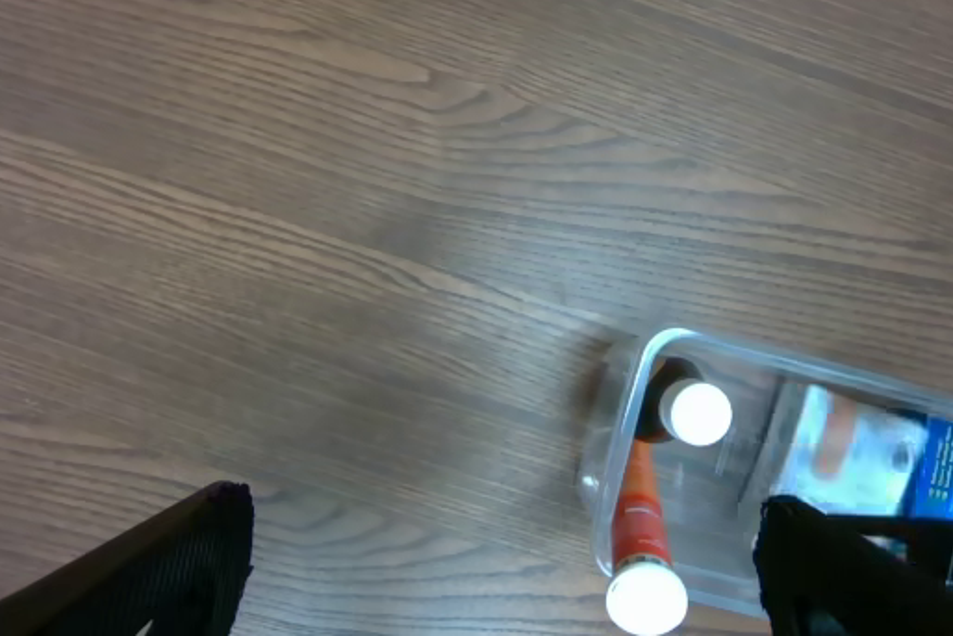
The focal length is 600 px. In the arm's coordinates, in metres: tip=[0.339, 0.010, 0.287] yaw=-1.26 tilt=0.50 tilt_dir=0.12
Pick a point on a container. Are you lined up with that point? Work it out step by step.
Container: pixel (716, 479)
Going straight down, the gripper lands at: (455, 371)
Offset right in the image ≈ 0.173 m
Offset up in the image ≈ -0.071 m
Image right, in the arm's axes = (cos(yaw), sin(yaw)) = (cos(-1.26), sin(-1.26)) = (0.306, -0.952)
Image up, in the arm's axes = (-sin(yaw), cos(yaw)) = (0.952, 0.306)
Move = offset right × image right + offset up × image up = 0.173 × (0.306, -0.952) + (-0.071) × (0.952, 0.306) = (-0.015, -0.186) m
Goal = tip + move = (0.339, 0.010) + (-0.015, -0.186) = (0.324, -0.176) m
Distance to move = √((-0.015)² + (-0.186)²) = 0.187 m
Lined up (within 0.02 m)? 0.187 ≥ 0.02, so no
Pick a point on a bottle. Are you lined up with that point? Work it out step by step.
Bottle: pixel (683, 405)
Going straight down, the gripper lands at: (455, 371)
Offset right in the image ≈ 0.104 m
Offset up in the image ≈ -0.007 m
Image right, in the arm's axes = (cos(yaw), sin(yaw)) = (cos(-1.26), sin(-1.26)) = (0.306, -0.952)
Image up, in the arm's axes = (-sin(yaw), cos(yaw)) = (0.952, 0.306)
Move = offset right × image right + offset up × image up = 0.104 × (0.306, -0.952) + (-0.007) × (0.952, 0.306) = (0.025, -0.101) m
Goal = tip + move = (0.339, 0.010) + (0.025, -0.101) = (0.364, -0.091) m
Distance to move = √(0.025² + (-0.101)²) = 0.104 m
Lined up (within 0.02 m)? 0.104 ≥ 0.02, so no
